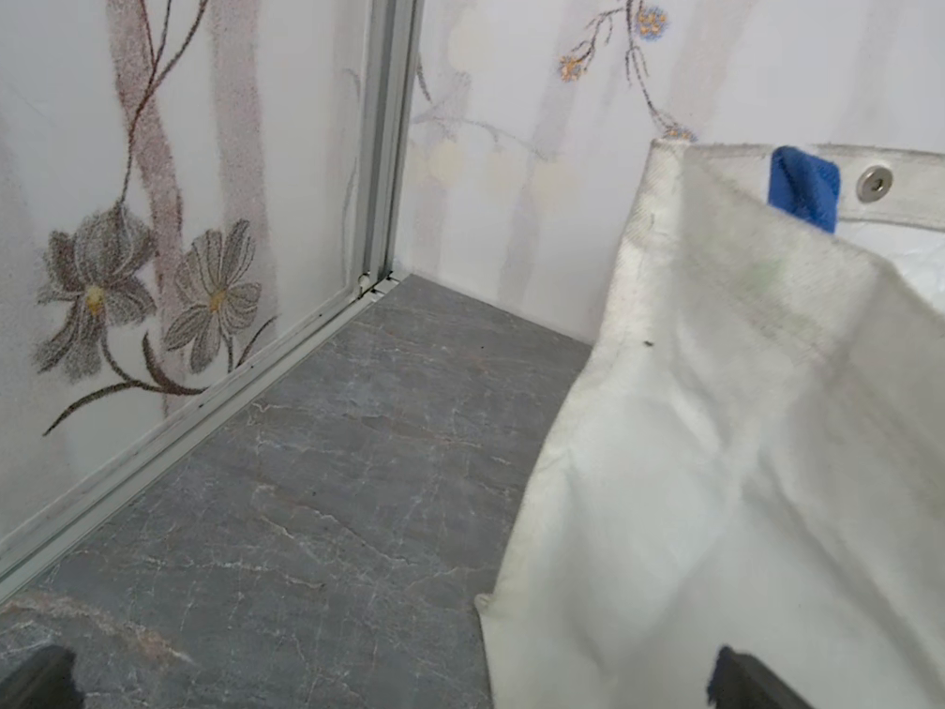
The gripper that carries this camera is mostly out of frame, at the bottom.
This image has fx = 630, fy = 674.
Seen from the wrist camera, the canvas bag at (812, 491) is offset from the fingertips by 10.4 cm to the right.
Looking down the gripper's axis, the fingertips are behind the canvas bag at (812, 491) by 6.0 cm.
